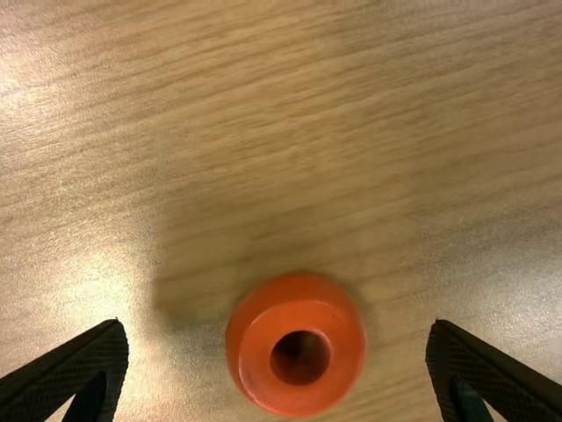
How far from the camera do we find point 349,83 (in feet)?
0.35

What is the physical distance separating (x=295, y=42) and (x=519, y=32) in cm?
7.4

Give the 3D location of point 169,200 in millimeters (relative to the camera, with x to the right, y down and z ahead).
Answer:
(-34, -4, 108)

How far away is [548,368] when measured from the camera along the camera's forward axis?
5.13 inches

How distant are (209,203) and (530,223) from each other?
0.11 m

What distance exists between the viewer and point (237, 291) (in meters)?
0.11

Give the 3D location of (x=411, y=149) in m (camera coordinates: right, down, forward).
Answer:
(0.045, -0.021, 0.112)

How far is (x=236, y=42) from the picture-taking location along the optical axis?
103 mm

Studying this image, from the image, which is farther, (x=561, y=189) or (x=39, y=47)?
(x=561, y=189)

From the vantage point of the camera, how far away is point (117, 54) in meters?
0.10

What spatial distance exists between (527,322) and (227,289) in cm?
11.2

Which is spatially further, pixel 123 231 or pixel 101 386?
pixel 123 231

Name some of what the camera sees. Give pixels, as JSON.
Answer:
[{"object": "orange ring", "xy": [247, 349]}]

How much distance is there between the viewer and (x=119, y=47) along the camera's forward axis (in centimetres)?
10.0

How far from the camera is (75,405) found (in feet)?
0.26

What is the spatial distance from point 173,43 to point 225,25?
0.054ft

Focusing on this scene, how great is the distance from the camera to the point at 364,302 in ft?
0.39
